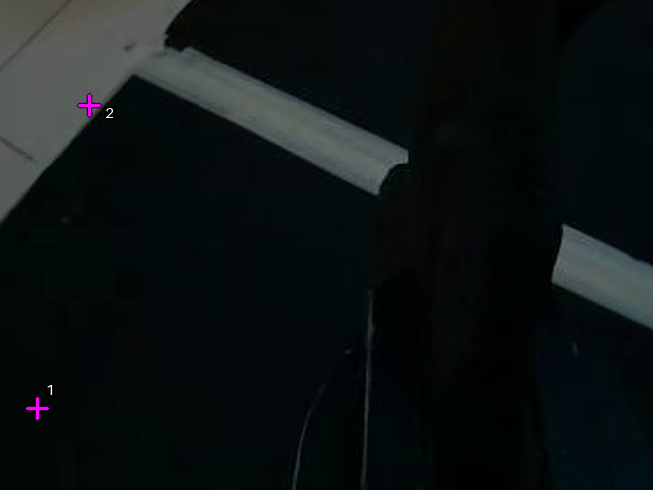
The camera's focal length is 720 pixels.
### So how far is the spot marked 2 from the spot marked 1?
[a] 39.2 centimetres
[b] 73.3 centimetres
[a] 39.2 centimetres

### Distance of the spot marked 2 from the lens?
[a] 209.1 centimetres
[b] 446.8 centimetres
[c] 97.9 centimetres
[c] 97.9 centimetres

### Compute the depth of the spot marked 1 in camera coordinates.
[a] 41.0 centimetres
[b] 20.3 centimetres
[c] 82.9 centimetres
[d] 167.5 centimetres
[c] 82.9 centimetres

